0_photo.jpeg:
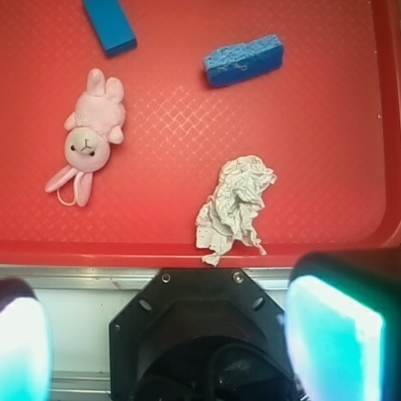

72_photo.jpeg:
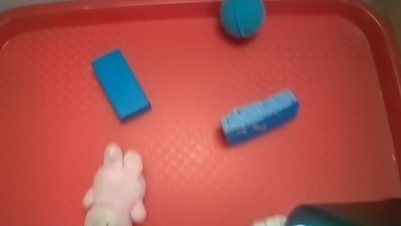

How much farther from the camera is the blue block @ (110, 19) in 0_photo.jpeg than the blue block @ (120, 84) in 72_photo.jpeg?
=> 1.6 in
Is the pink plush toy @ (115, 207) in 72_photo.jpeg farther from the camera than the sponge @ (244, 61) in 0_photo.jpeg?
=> no
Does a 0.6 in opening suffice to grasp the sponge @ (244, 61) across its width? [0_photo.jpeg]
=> no
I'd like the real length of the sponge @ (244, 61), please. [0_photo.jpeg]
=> around 2.8 in
